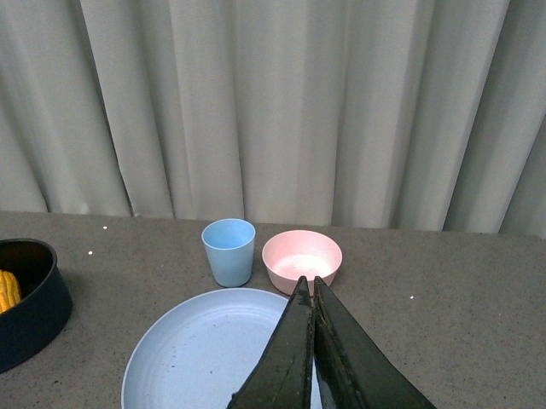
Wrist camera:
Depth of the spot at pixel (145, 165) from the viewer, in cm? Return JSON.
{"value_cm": 61.7}
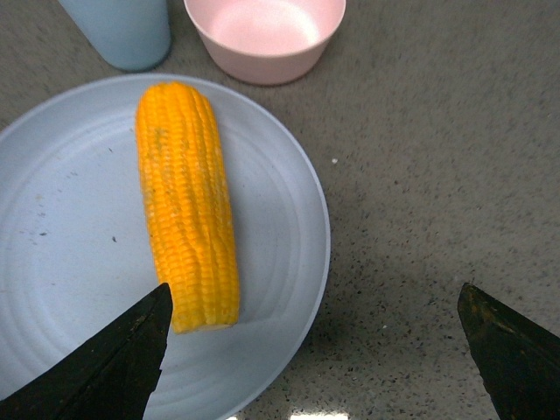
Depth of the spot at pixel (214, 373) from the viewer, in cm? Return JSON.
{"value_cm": 19.9}
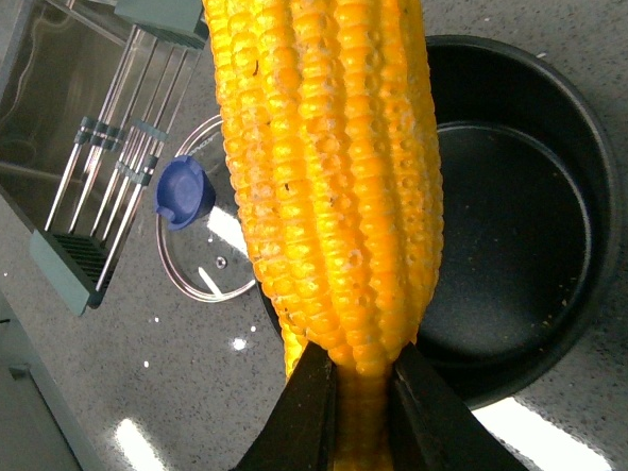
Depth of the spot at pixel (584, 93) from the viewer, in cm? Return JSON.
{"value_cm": 22.7}
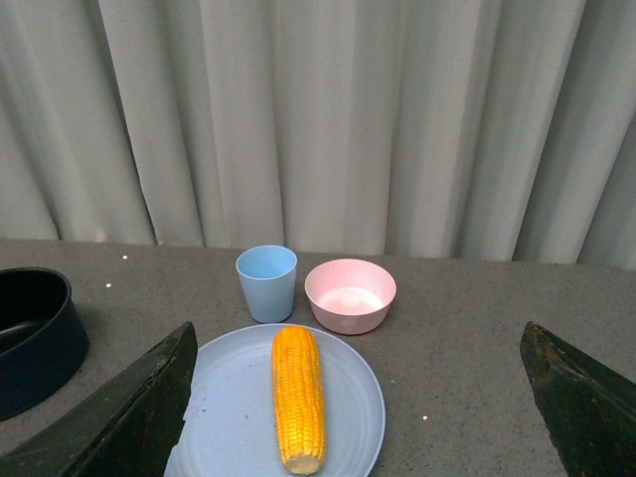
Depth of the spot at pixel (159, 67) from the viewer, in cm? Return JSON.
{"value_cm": 53.4}
